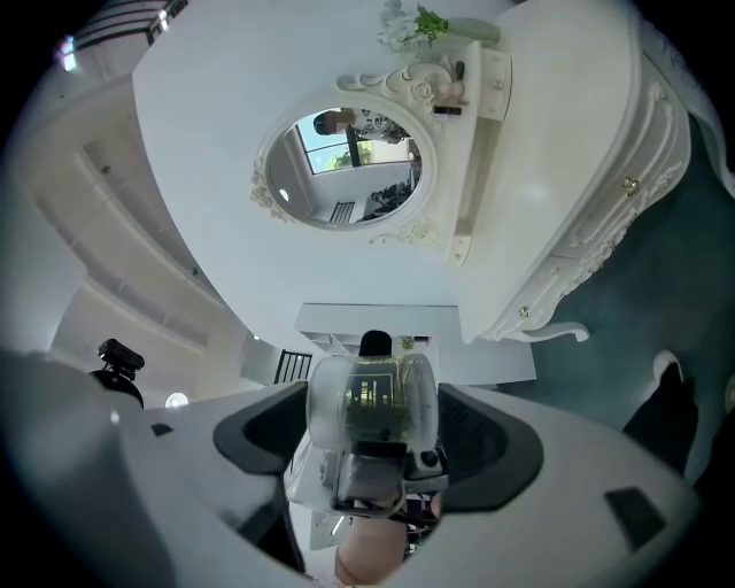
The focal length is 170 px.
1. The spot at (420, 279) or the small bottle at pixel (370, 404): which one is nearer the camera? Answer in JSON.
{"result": "small bottle at pixel (370, 404)"}
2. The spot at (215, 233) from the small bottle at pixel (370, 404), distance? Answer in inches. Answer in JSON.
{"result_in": 50.8}
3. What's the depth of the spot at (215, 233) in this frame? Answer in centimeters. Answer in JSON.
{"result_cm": 83.6}
